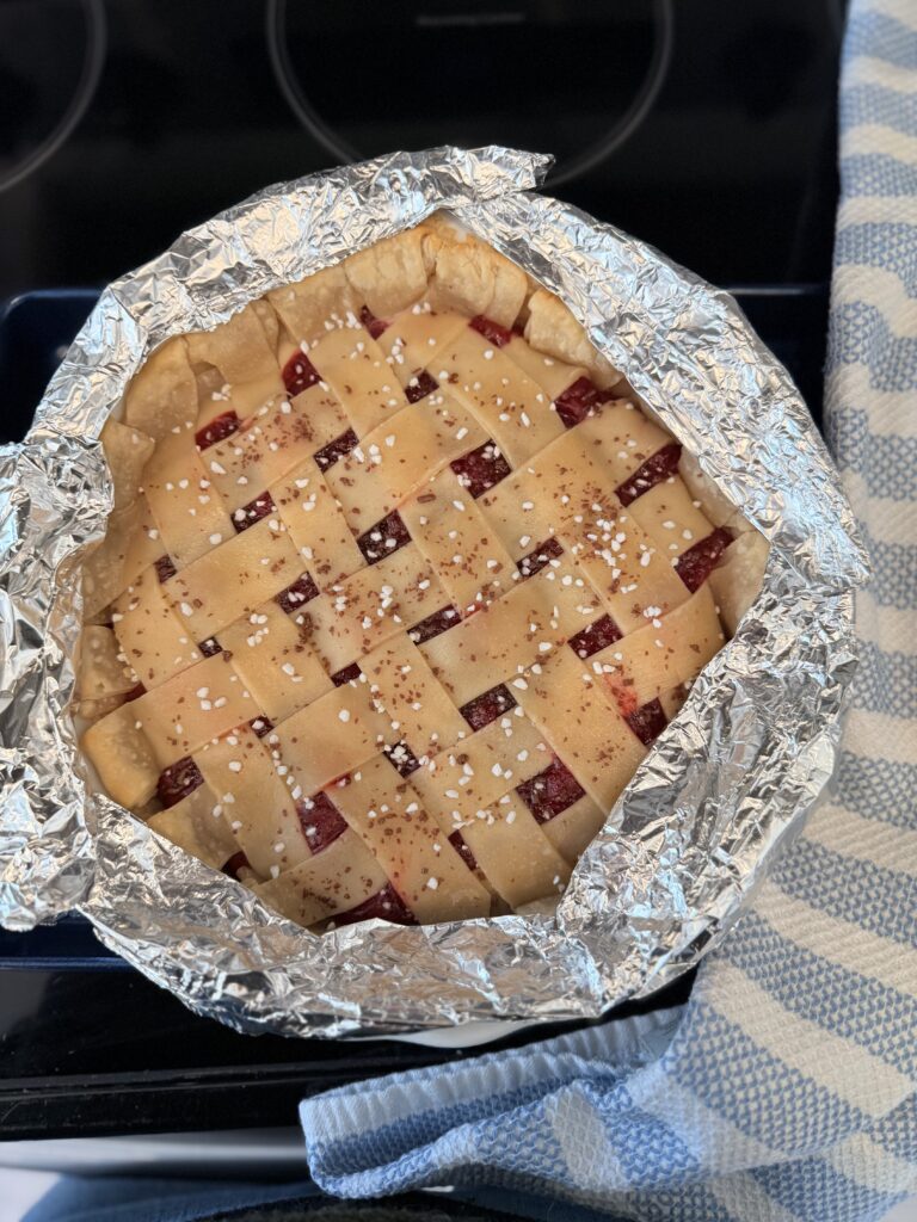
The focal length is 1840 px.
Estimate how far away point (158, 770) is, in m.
0.58
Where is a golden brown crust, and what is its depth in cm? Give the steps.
Location: (394, 590)
Endpoints: (296, 917), (492, 252)
Apparent size = sqrt((492 - 296)^2 + (917 - 252)^2) = 693 px
True size: about 22.0 cm
Distance from the camera = focal length * true size / apparent size = 1840 * 22.0 / 693 = 58.4 cm
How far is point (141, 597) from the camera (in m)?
0.59
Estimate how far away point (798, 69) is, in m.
0.71
